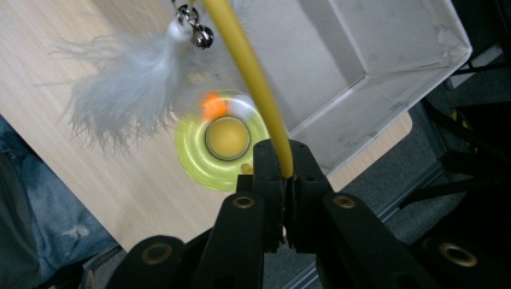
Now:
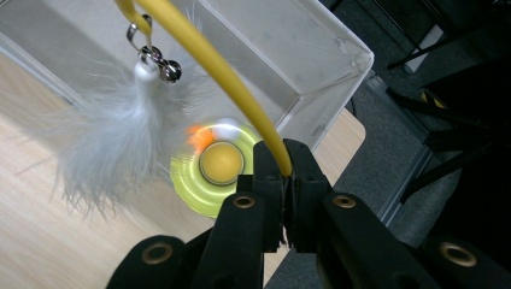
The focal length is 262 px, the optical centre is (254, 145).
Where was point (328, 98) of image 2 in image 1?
[407, 81]
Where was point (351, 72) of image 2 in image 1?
[439, 63]
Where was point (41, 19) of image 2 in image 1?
out of view
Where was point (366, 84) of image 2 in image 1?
hidden
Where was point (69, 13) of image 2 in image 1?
out of view
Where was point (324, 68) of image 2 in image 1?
[408, 52]
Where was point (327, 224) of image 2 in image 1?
on the gripper
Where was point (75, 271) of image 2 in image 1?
[130, 173]
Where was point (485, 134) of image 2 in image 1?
[503, 166]
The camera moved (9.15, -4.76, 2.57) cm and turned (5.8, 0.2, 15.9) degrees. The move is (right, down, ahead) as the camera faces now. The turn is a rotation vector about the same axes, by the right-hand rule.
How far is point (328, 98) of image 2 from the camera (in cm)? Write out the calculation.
Same point in image 1: (407, 81)
Lens distortion: small
Without the rotation = (407, 81) rotated by (-5.8, -0.2, -15.9) degrees = (383, 70)
Shift in x = 383 - 328 = 55 px
Pixels from centre = 383 - 254 = 129 px
Depth = (focal length * move right - pixels from centre * move ahead) / shift = (262 * 9.15 - 129 * 2.57) / 55 = (2397.3 - 331.53) / 55 = 2065.77 / 55 = 37.6 cm
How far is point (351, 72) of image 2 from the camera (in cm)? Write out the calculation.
Same point in image 1: (439, 63)
Lens distortion: small
Without the rotation = (439, 63) rotated by (-5.8, -0.2, -15.9) degrees = (406, 46)
Shift in x = 406 - 351 = 55 px
Pixels from centre = 406 - 254 = 152 px
Depth = (focal length * move right - pixels from centre * move ahead) / shift = (262 * 9.15 - 152 * 2.57) / 55 = (2397.3 - 390.64) / 55 = 2006.66 / 55 = 36.5 cm
